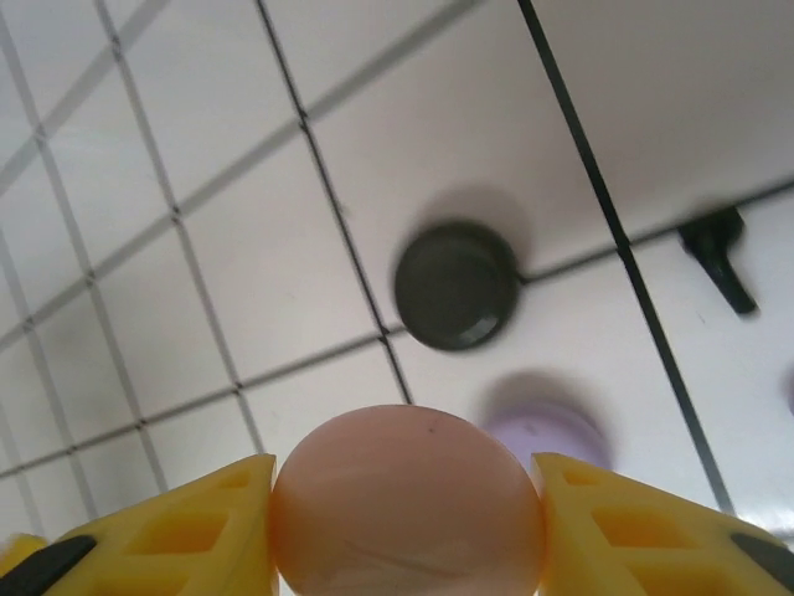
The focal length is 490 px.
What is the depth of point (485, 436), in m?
0.09
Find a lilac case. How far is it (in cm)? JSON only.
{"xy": [546, 428], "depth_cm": 16.2}
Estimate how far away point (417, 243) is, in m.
0.18
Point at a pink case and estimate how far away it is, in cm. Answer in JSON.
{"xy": [407, 502], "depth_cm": 7.7}
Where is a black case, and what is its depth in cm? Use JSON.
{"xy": [455, 286], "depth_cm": 17.0}
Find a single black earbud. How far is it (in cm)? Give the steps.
Pixel: (720, 253)
Endpoints: (706, 216), (745, 314)
Apparent span = √((745 − 706)² + (314 − 216)²) = 105 px
Physical span ≈ 3.1 cm
Depth = focal length × physical span / apparent span = 490 × 3.1 / 105 = 14.5 cm
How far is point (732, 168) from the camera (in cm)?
14.2
